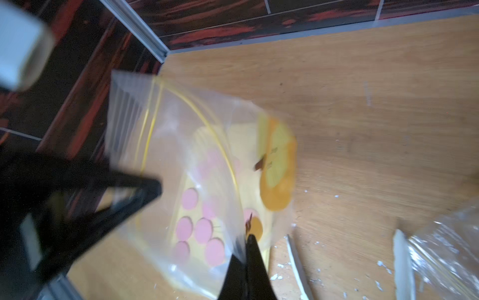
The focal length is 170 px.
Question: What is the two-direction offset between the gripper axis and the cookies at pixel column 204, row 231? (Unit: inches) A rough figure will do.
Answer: Aligning the claw with the cookies at pixel column 204, row 231 in the gripper frame takes 3 inches to the left and 8 inches down.

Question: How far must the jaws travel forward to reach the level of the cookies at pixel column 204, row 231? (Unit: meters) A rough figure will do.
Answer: Roughly 0.17 meters.

